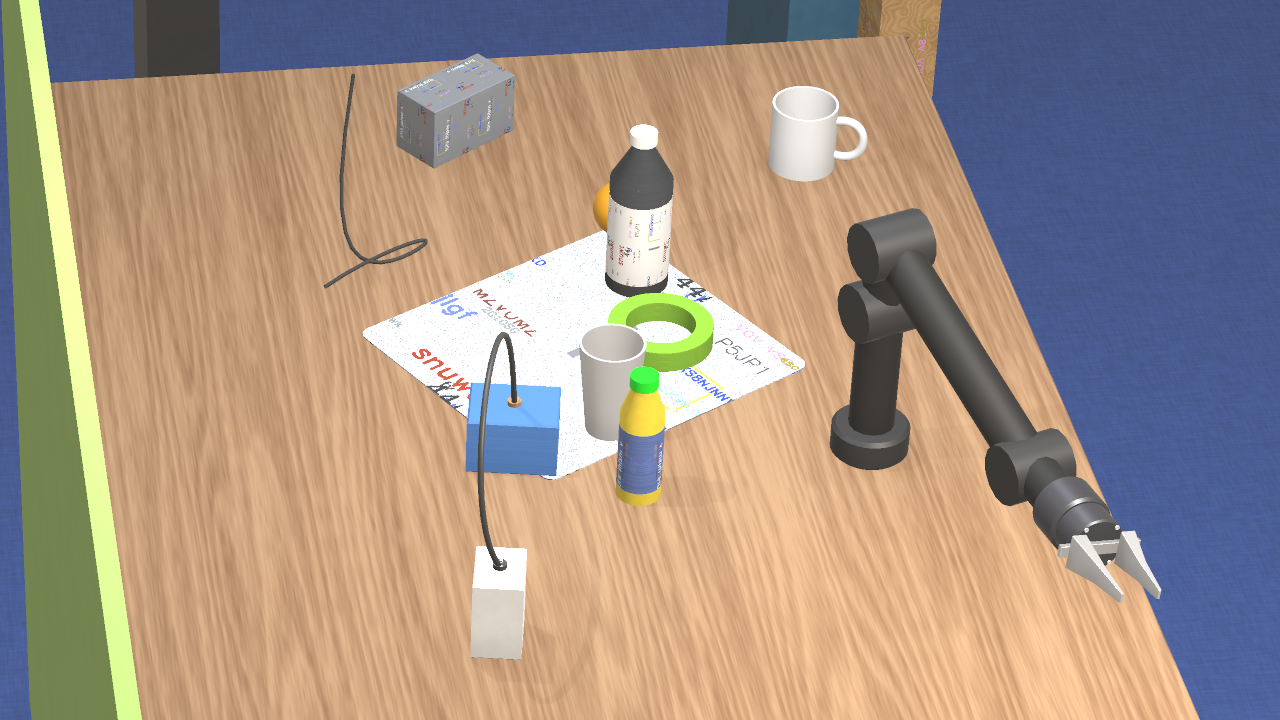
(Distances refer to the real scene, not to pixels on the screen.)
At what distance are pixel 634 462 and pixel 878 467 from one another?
272 millimetres

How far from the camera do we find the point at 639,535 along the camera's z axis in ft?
15.421

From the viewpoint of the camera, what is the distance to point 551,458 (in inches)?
187.35

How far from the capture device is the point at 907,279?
4.648 meters

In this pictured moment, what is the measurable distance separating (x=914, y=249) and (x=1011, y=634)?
0.402 metres

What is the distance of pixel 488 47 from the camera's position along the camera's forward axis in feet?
23.801

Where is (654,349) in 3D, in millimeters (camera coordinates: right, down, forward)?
(16, -11, 4926)

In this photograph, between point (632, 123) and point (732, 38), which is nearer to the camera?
point (632, 123)

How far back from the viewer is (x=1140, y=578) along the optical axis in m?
4.447

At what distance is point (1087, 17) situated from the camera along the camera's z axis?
7413mm

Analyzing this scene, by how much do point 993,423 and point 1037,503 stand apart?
0.369 feet

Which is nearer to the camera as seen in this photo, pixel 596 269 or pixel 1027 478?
pixel 1027 478

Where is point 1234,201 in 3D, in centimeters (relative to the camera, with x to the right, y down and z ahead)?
(90.2, -24.1, 698.8)

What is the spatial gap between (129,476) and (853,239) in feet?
2.573

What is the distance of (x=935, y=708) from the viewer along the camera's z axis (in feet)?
14.749

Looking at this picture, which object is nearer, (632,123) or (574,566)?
(574,566)

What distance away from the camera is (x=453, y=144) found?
5.248 m
